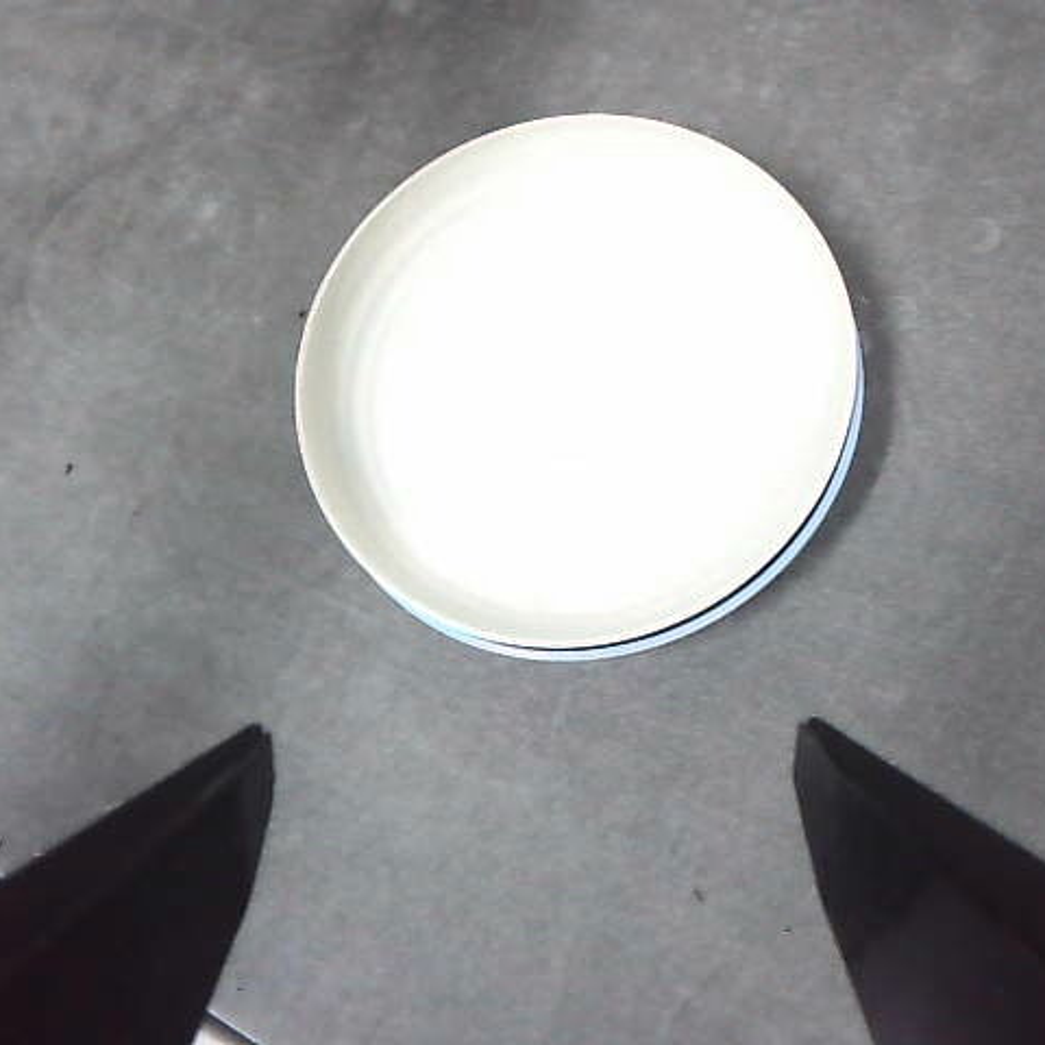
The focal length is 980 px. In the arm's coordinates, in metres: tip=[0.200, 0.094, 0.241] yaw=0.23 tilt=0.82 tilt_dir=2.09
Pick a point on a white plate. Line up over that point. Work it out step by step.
White plate: at (578, 382)
Spot straight below the gripper: (722, 872)
Error right in the image ≈ -0.043 m
Error up in the image ≈ 0.181 m
Image right, in the arm's axes = (cos(yaw), sin(yaw)) = (cos(0.23), sin(0.23)) = (0.974, 0.228)
Image up, in the arm's axes = (-sin(yaw), cos(yaw)) = (-0.228, 0.974)
Move = error right · image right + error up · image up = -0.043 · (0.974, 0.228) + 0.181 · (-0.228, 0.974) = (-0.083, 0.166) m
Target = tip + move = (0.200, 0.094) + (-0.083, 0.166) = (0.117, 0.260) m
Length of the move = √((-0.083)² + 0.166²) = 0.186 m
Lined up to begin with (within 0.02 m)? 0.186 ≥ 0.02, so no
